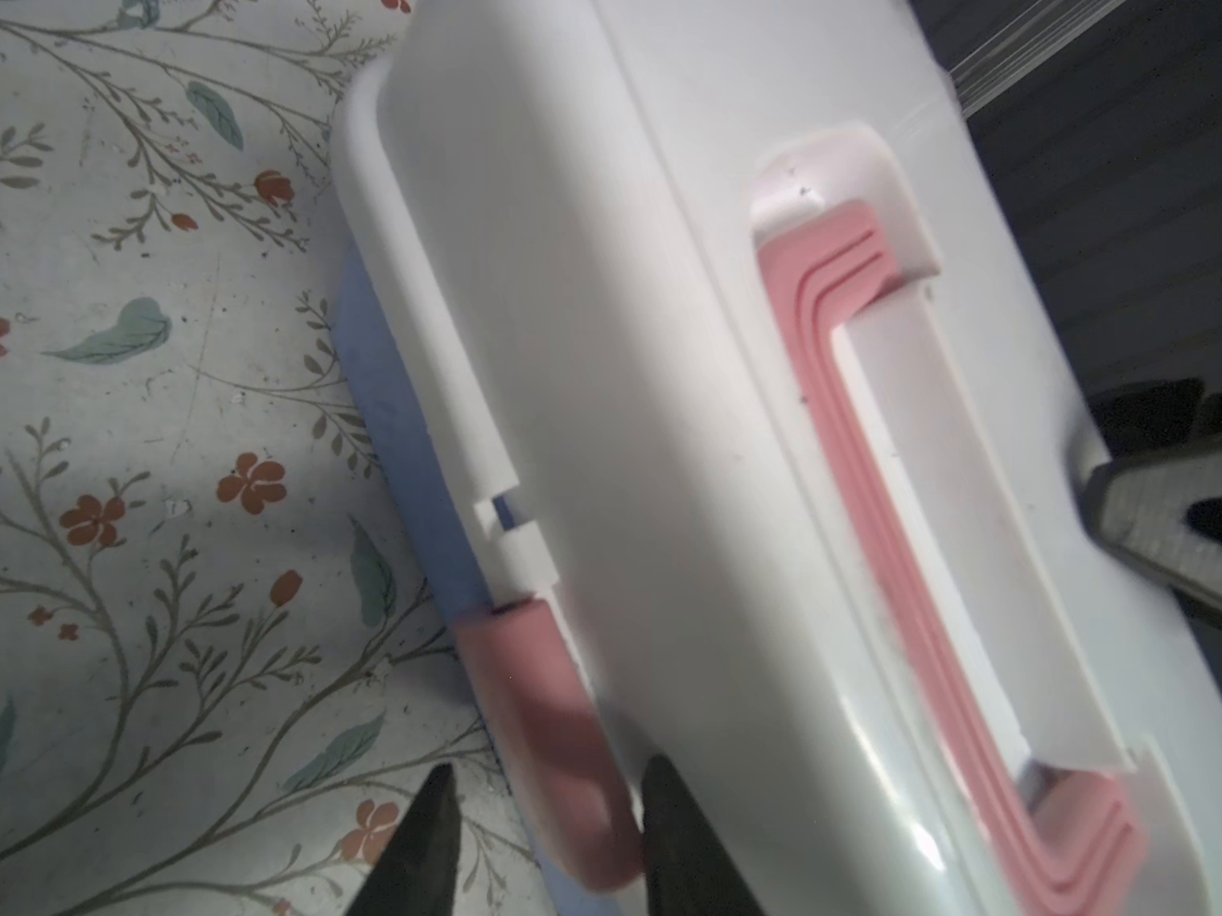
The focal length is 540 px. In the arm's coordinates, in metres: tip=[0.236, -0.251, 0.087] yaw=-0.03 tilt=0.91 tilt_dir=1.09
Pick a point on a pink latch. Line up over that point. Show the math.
Pink latch: at (529, 694)
Spot straight below the gripper: (545, 797)
Gap right in the picture ~ -0.003 m
Gap up in the picture ~ 0.016 m
Picture right, in the arm's axes = (cos(yaw), sin(yaw)) = (cos(-0.03), sin(-0.03)) = (1.000, -0.030)
Picture up, in the arm's axes = (-sin(yaw), cos(yaw)) = (0.030, 1.000)
Move = gap right * picture right + gap up * picture up = -0.003 * (1.000, -0.030) + 0.016 * (0.030, 1.000) = (-0.003, 0.016) m
New position = tip + move = (0.236, -0.251) + (-0.003, 0.016) = (0.233, -0.235) m
Length of the move = sqrt((-0.003)**2 + 0.016**2) = 0.016 m
Lined up to begin with (within 0.02 m)? 0.016 < 0.02, so yes
